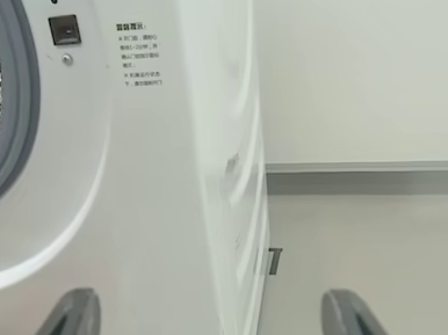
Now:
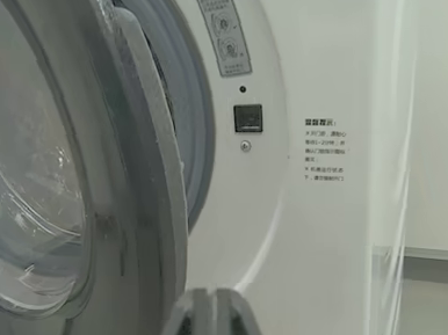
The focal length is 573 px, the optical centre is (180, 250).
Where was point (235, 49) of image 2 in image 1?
out of view
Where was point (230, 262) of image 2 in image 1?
[71, 188]
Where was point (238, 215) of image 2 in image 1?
[73, 131]
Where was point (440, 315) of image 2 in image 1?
[310, 224]
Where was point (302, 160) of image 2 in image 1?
[120, 67]
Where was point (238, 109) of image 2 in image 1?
[53, 21]
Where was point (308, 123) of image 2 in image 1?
[119, 28]
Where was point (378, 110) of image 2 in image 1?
[185, 11]
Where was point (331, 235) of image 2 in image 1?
[160, 141]
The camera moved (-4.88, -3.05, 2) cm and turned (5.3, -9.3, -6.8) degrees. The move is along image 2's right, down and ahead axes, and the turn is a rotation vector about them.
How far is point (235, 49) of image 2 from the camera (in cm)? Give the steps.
Match in image 1: out of view, so can't triangulate
Depth ≈ 41.6 cm
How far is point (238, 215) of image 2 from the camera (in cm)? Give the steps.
Match in image 1: (73, 131)
Lens distortion: small
Corrected for the turn = (73, 131) rotated by (-5.3, 9.3, 6.8) degrees = (179, 181)
Parallax in x = 179 - 238 = -59 px
Pixels from centre = 179 - 180 = -1 px
Depth = (focal length * move right - pixels from centre * move ahead) / parallax = (573 * (-4.88) - (-1) * 2) / (-59) = (-2796.24 - (-2)) / (-59) = -2794.24 / (-59) = 47.4 cm
